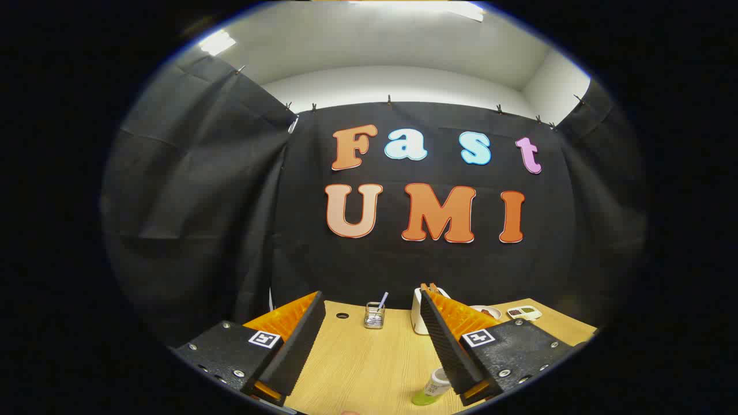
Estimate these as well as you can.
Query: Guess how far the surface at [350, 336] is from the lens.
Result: 528 millimetres
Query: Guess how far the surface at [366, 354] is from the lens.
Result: 420 millimetres
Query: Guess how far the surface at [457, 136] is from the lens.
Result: 942 millimetres
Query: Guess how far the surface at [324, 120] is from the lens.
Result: 1088 millimetres
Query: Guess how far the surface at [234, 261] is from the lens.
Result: 676 millimetres
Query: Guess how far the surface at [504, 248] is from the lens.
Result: 795 millimetres
